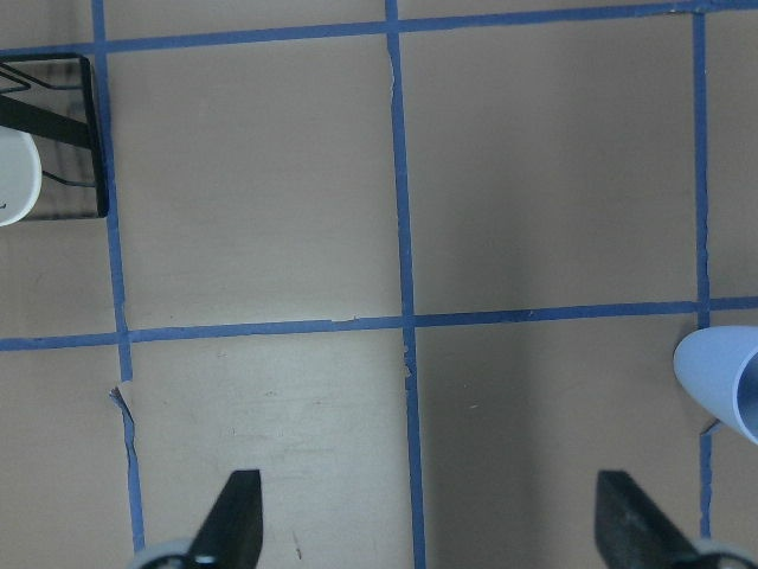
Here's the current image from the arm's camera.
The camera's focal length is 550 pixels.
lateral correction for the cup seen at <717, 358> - right: 218 mm
